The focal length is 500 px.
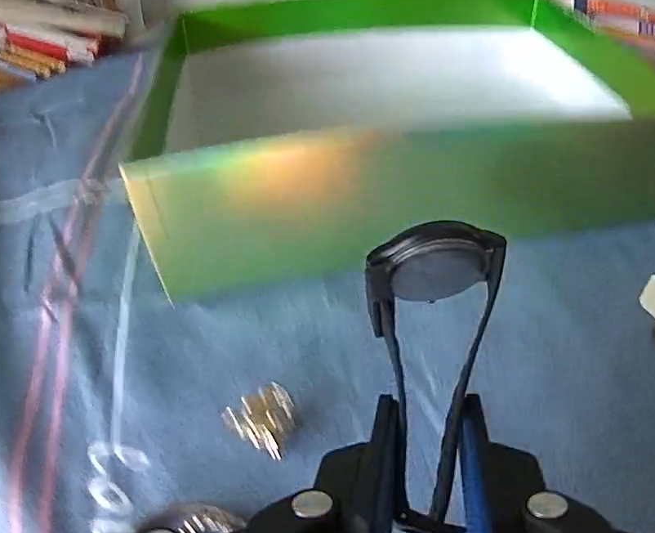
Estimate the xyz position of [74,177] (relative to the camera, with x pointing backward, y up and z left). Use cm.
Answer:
(-30.1, 5.8, 17.0)

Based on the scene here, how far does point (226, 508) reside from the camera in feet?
0.51

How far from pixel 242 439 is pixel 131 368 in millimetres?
61

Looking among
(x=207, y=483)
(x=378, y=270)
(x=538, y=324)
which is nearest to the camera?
(x=378, y=270)

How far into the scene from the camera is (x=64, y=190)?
0.29m

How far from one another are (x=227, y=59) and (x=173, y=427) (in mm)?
259

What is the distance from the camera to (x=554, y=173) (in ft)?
0.66

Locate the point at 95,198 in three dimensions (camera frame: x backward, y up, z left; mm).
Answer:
(-283, 41, 143)

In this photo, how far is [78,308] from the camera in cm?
22.3

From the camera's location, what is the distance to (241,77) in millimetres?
345

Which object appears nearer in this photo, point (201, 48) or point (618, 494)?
point (618, 494)

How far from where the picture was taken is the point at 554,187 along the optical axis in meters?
0.21

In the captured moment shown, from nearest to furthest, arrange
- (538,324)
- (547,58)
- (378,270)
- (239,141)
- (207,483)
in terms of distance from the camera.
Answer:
(378,270) < (207,483) < (538,324) < (239,141) < (547,58)

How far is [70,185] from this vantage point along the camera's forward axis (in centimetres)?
29.5

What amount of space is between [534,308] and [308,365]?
0.331 ft

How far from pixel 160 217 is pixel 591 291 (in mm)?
190

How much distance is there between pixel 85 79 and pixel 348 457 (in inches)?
17.28

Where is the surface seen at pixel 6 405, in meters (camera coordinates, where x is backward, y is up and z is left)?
(-0.185, -0.058, 0.146)

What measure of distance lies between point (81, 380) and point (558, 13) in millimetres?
376

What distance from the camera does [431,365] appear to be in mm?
191

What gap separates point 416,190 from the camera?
196 mm

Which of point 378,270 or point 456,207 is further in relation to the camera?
point 456,207

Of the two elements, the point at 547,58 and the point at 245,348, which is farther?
the point at 547,58
